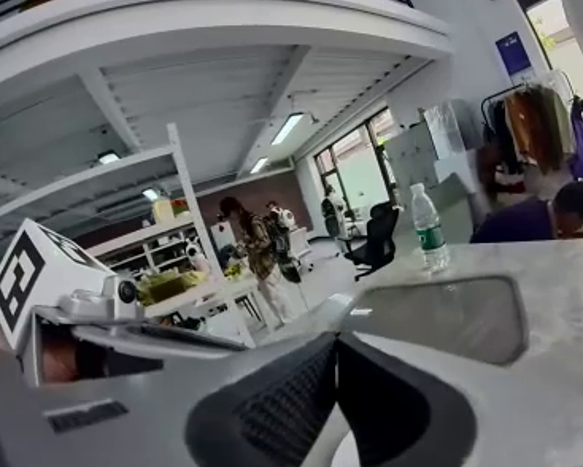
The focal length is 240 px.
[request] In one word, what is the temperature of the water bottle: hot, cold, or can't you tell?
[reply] Unknown
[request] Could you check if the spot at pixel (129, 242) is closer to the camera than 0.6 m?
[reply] no
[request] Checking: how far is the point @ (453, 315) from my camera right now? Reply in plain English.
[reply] It's about 0.36 m away.
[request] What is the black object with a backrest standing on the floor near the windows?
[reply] It is an office chair.
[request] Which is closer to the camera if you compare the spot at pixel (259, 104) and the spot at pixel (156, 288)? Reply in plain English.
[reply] The spot at pixel (156, 288) is closer to the camera.
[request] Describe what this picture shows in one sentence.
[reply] A wide-angle view from a gripper shows a table in a bright indoor workspace, with shelves, people and a rack of clothes in the background.
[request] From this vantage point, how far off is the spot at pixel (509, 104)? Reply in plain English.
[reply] The depth is 1.59 m.
